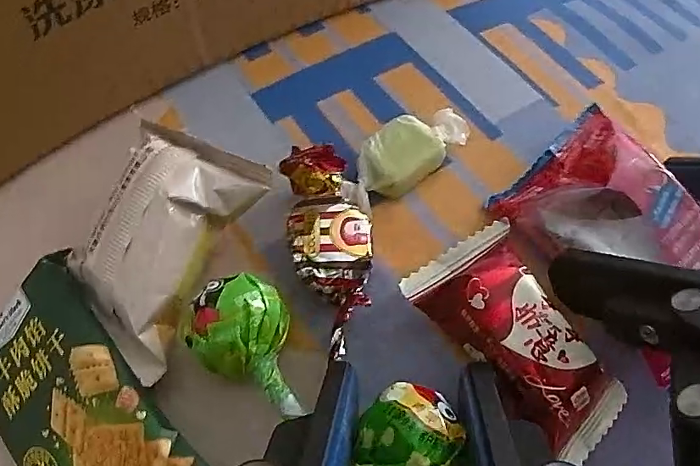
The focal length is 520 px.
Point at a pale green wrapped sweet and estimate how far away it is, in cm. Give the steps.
Position in the image: (402, 168)
Opposite edges: (389, 121), (430, 174)
Apparent size = √((430 − 389)² + (174 − 121)²) = 67 px
True size ≈ 2.1 cm
Depth = focal length × true size / apparent size = 520 × 2.1 / 67 = 16.3 cm
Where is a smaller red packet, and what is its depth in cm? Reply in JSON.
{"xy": [512, 340], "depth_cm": 11.7}
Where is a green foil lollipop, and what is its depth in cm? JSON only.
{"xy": [404, 447], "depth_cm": 10.1}
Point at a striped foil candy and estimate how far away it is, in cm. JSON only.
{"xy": [328, 239], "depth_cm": 12.9}
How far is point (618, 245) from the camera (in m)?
0.136
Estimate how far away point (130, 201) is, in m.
0.118
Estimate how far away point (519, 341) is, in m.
0.117
